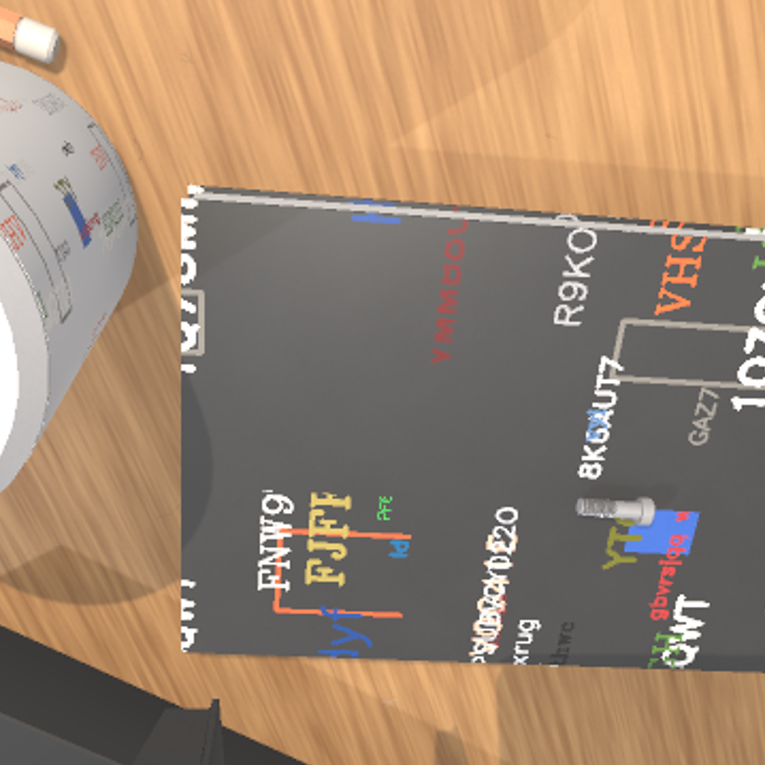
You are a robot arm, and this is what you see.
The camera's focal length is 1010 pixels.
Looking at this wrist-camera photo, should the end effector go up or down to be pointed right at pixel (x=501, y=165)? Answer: up
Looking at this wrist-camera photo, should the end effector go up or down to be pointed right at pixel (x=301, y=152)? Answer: up
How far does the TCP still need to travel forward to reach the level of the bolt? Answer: 6 inches
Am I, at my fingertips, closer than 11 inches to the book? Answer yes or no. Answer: yes
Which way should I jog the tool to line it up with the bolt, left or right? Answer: right
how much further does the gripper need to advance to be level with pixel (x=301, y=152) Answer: 7 inches
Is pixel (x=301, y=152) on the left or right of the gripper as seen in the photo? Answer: left
